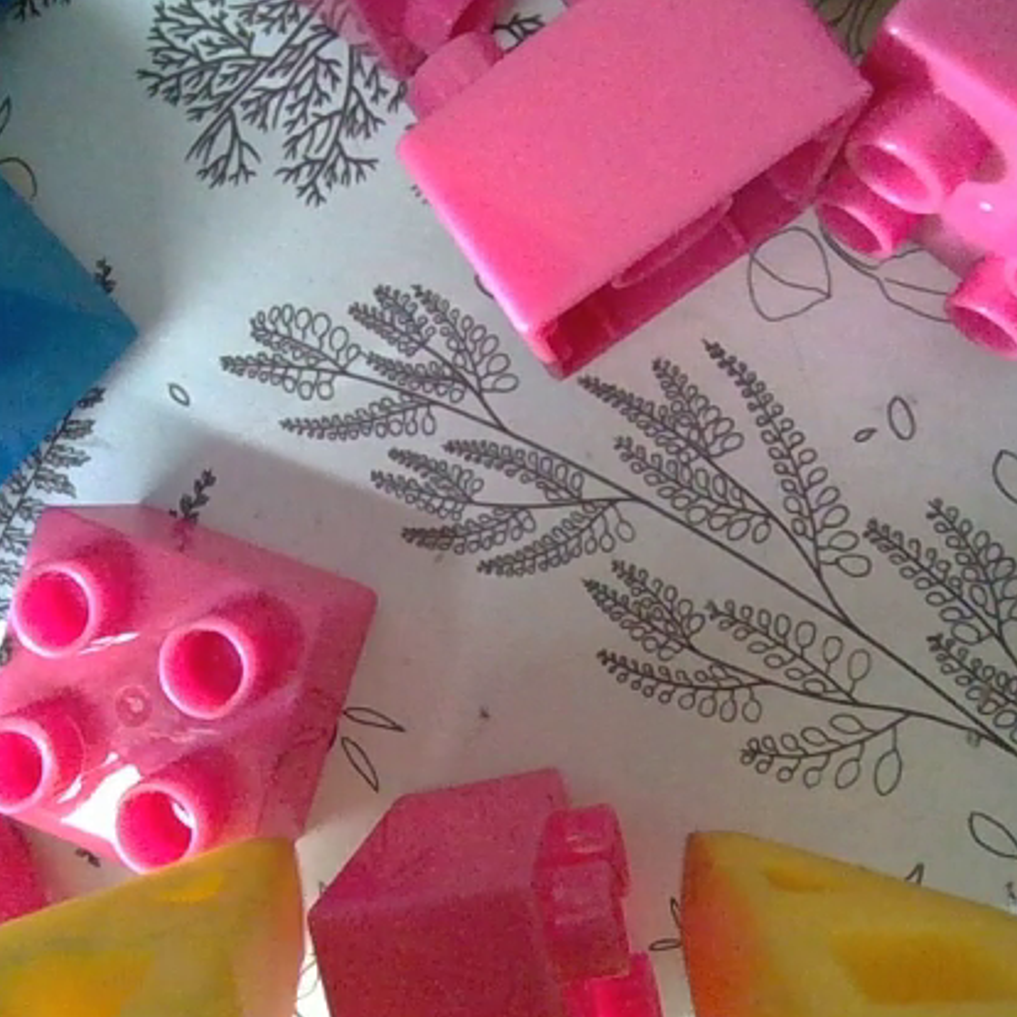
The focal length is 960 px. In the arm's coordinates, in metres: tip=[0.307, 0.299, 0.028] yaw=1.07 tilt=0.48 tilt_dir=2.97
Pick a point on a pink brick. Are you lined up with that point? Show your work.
Pink brick: at (450, 971)
Going straight down, the gripper lands at: (493, 882)
Error right in the image ≈ -0.001 m
Error up in the image ≈ 0.000 m
Image right, in the arm's axes = (cos(yaw), sin(yaw)) = (cos(1.07), sin(1.07)) = (0.480, 0.877)
Image up, in the arm's axes = (-sin(yaw), cos(yaw)) = (-0.877, 0.480)
Move = error right × image right + error up × image up = -0.001 × (0.480, 0.877) + 0.000 × (-0.877, 0.480) = (0.000, -0.001) m
Target = tip + move = (0.307, 0.299) + (0.000, -0.001) = (0.307, 0.298) m
Length of the move = √(0.000² + (-0.001)²) = 0.001 m
Lined up (within 0.02 m)? 0.001 < 0.02, so yes
